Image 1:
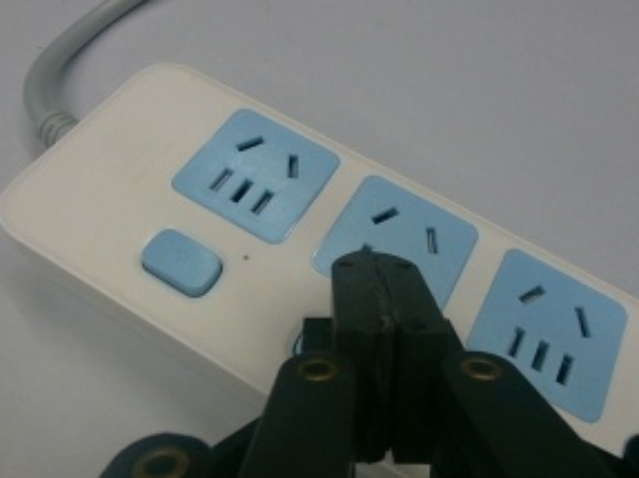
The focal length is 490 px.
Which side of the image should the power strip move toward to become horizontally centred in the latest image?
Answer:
Right.
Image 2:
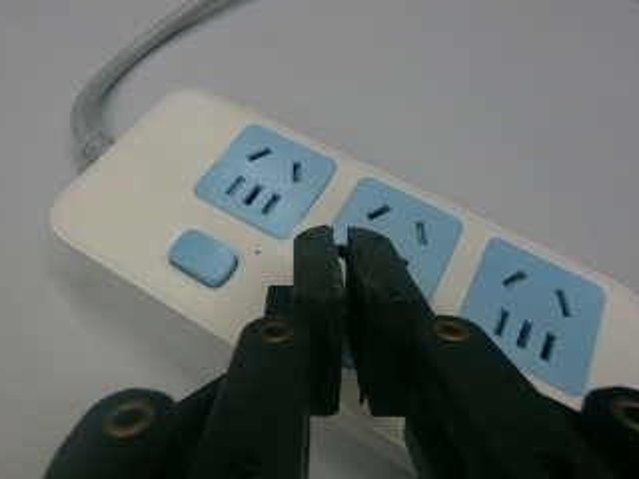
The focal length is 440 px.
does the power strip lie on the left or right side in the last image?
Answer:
Left.
